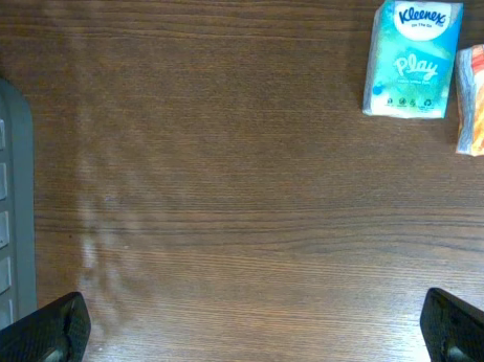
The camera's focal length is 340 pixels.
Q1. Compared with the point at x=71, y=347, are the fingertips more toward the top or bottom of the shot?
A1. top

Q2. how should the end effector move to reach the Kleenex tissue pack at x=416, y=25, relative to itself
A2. right 10.6 centimeters / up 7.1 centimeters / forward 18.0 centimeters

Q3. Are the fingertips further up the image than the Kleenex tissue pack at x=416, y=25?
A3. no

